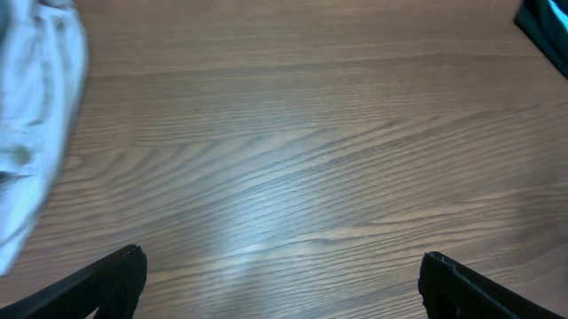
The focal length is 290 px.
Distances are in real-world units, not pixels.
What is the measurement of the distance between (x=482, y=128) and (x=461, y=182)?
99mm

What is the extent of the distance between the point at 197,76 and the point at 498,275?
437 millimetres

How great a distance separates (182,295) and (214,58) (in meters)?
0.264

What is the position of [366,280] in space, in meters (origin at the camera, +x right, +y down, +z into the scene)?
(0.089, 0.131, 0.313)

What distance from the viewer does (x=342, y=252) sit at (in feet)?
1.037

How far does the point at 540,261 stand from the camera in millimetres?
369

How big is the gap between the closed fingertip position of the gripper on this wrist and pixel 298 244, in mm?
221

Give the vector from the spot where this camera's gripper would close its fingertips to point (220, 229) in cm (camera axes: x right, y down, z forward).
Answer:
(-6.5, 3.7, 20.0)

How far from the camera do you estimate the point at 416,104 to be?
0.399m

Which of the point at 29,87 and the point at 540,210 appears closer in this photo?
the point at 29,87

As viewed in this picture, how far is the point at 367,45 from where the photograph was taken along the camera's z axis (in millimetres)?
411

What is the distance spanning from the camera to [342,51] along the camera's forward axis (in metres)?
0.397

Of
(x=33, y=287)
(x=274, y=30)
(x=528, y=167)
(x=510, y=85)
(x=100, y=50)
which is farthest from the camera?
(x=510, y=85)

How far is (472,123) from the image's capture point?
0.412 metres

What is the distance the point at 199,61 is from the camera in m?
0.345

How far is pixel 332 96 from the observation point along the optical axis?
372 mm

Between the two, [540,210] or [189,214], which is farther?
[540,210]

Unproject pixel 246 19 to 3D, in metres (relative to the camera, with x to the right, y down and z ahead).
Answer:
(-0.051, -0.185, 0.378)

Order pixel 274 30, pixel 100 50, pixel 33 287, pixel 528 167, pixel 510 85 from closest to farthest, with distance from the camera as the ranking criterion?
1. pixel 33 287
2. pixel 100 50
3. pixel 274 30
4. pixel 528 167
5. pixel 510 85

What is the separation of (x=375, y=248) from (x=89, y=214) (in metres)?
0.298

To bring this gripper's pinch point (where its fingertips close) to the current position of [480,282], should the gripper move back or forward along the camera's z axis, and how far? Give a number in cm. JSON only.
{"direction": "back", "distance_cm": 2.5}

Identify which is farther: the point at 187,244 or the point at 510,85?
the point at 510,85

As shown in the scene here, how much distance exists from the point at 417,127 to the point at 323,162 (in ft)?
0.489

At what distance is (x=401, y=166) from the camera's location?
0.365 m

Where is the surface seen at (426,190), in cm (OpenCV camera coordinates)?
(17.8, 3.9, 36.2)

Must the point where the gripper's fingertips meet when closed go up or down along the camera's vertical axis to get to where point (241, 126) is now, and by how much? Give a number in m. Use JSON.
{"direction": "up", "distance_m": 0.073}

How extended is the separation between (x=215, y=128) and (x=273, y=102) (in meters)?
0.078
